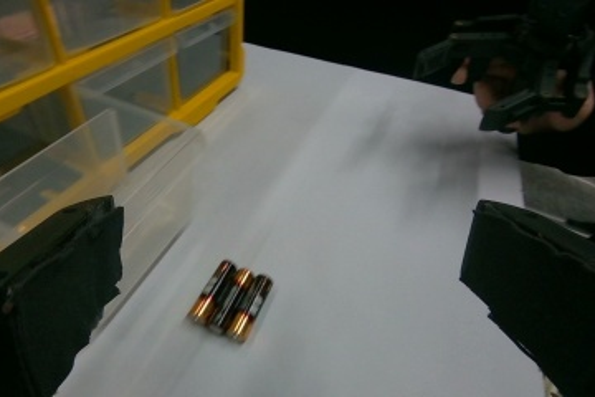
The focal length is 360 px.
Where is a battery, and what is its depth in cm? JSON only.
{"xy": [220, 282], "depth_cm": 25.3}
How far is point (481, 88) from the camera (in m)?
0.373
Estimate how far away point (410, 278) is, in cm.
28.2
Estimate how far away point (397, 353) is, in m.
0.238
